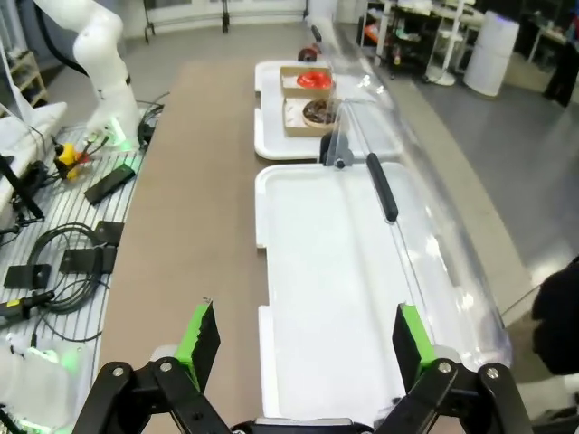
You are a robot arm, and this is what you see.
| the spot at pixel x=137, y=34 depth (from camera) | 3.46 m |
| the spot at pixel x=57, y=322 depth (from camera) | 0.56 m |
| the spot at pixel x=460, y=49 depth (from camera) | 2.70 m |
| the spot at pixel x=241, y=198 depth (from camera) | 0.59 m |
| the spot at pixel x=262, y=347 depth (from camera) | 0.40 m |
| the spot at pixel x=532, y=242 depth (from camera) | 1.69 m |
